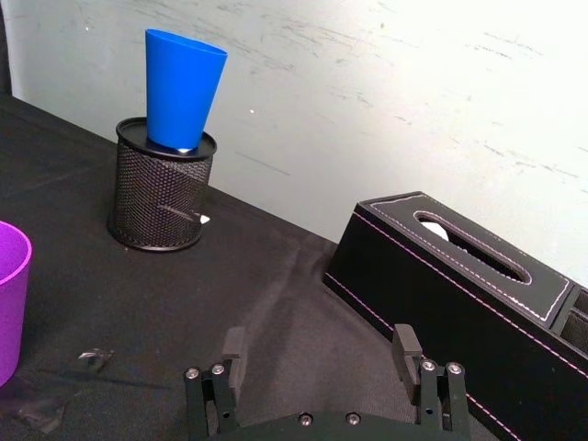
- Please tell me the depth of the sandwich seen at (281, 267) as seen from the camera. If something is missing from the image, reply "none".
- none
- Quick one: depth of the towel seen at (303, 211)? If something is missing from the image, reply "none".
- none
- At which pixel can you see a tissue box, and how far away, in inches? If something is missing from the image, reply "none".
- (459, 303), 10.9 inches
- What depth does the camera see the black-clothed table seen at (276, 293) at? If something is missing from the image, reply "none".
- About 13.1 inches.
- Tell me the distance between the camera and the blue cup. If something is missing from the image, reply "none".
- About 10.7 inches.
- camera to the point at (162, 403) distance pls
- About 8.4 inches.
